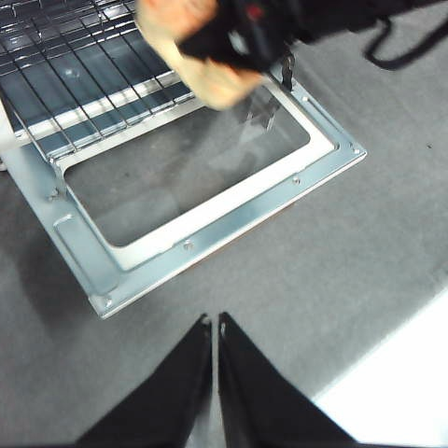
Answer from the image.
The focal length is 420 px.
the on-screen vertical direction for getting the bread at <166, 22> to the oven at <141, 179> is down
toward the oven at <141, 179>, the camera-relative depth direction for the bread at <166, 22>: farther
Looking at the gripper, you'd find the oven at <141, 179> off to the left in this shot.
